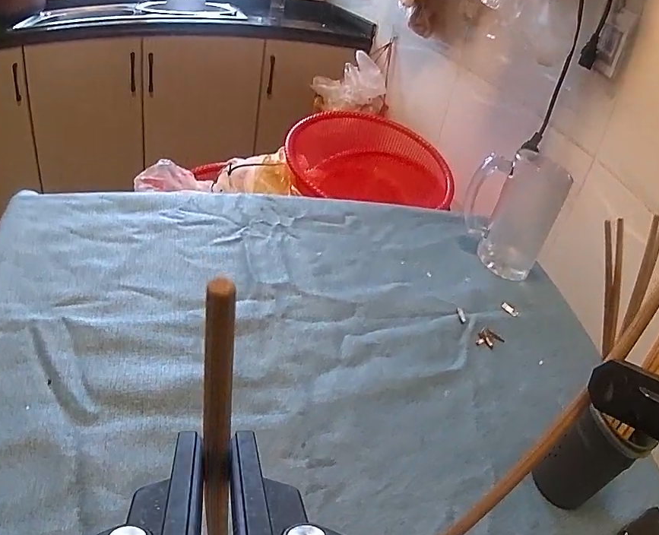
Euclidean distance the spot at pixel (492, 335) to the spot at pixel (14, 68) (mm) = 1432
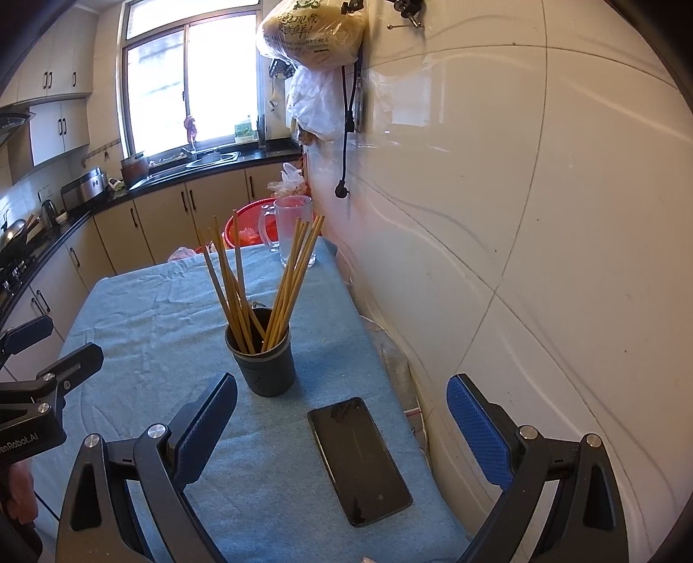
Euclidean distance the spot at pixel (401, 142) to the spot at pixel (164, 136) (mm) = 2061
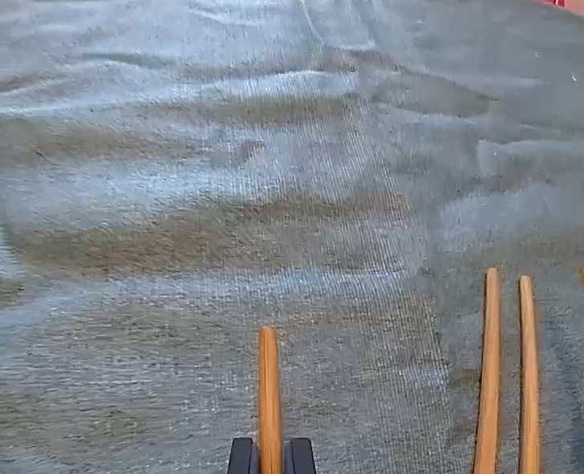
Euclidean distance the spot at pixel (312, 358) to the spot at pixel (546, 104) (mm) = 242
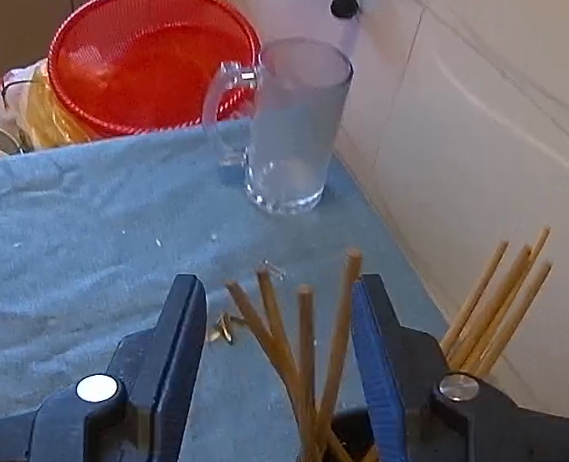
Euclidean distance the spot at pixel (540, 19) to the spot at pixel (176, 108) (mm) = 595
